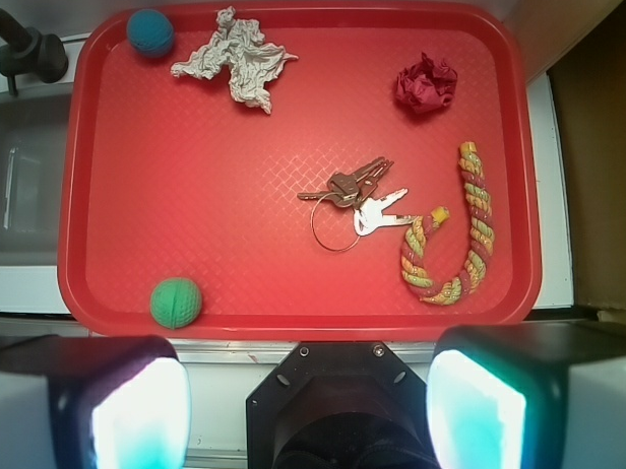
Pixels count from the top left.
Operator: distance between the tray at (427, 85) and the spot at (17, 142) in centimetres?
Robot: 38.5cm
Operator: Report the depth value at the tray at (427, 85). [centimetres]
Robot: 27.5cm
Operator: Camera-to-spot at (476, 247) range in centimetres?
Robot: 27.4cm
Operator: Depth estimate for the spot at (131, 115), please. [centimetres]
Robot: 28.9cm
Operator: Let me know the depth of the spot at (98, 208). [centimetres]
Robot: 27.8cm
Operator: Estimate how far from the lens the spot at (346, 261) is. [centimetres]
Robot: 27.8cm
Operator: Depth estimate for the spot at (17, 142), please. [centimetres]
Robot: 29.3cm
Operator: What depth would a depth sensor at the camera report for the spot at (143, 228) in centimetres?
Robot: 27.7cm
